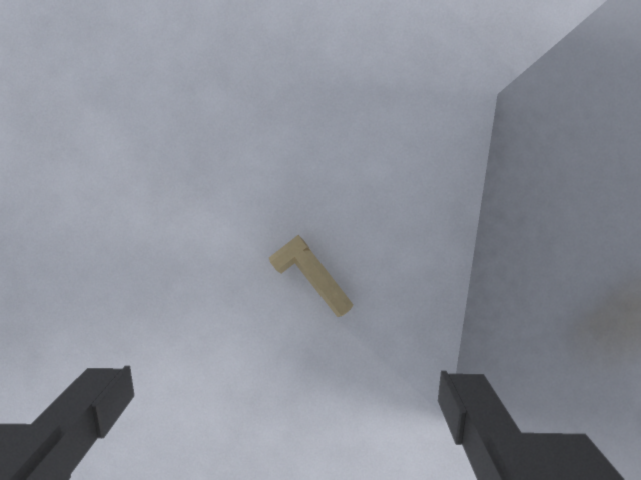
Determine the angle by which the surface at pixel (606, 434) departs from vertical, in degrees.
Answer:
0
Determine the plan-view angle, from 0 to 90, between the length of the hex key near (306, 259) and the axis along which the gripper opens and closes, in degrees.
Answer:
51
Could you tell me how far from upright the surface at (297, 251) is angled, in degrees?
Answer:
90
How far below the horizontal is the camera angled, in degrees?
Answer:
87
